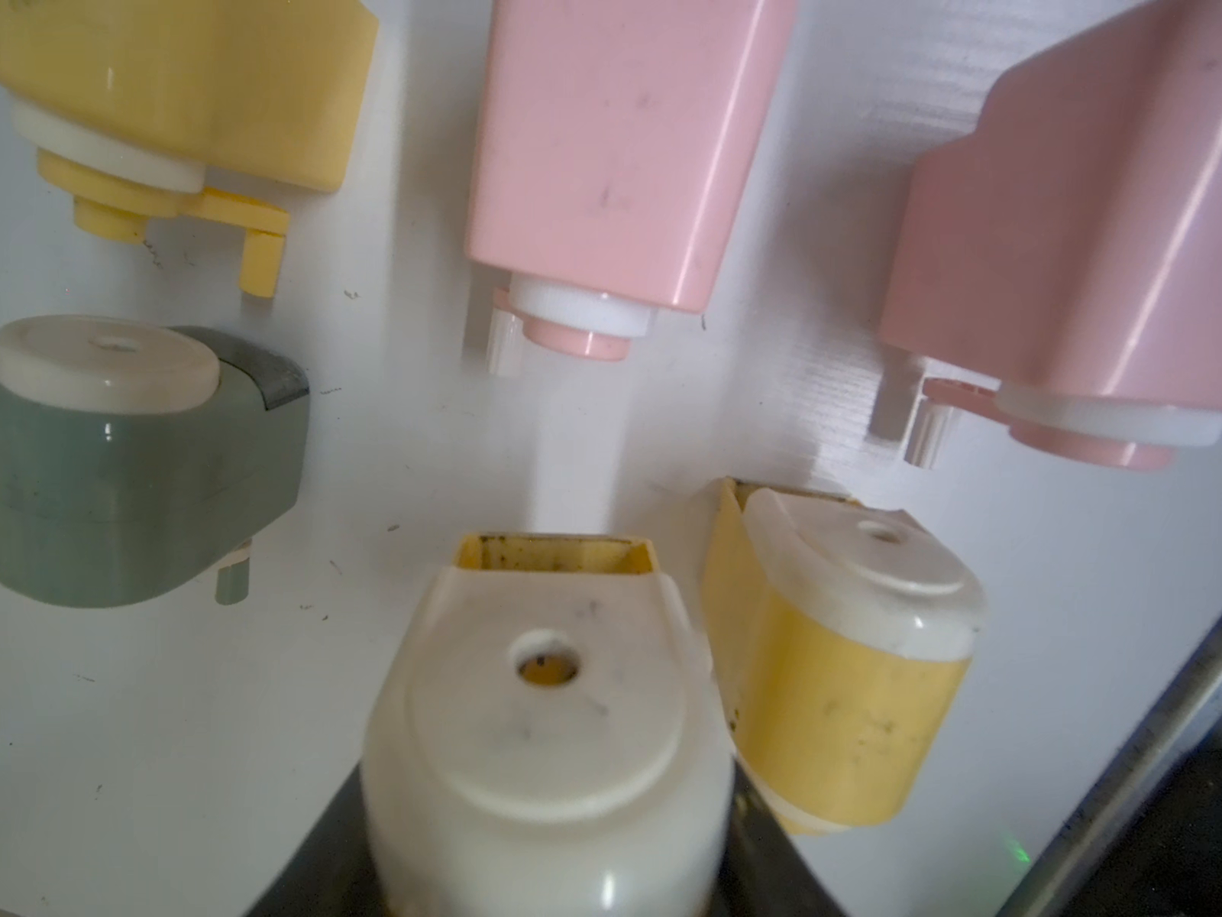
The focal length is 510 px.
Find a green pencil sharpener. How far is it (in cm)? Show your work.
Pixel: (134, 428)
Edge pixels: (118, 605), (147, 325)
Span in the image = √((147 − 118)² + (605 − 325)²) = 281 px
Real span ≈ 7.7 cm
Distance from the camera = focal length × real span ÷ span in the image = 510 × 7.7 ÷ 281 = 14.0 cm
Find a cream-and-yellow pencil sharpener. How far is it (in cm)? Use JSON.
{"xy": [842, 603], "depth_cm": 10.9}
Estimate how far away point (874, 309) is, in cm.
16.1
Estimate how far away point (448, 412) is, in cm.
19.2
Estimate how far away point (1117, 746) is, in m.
0.195
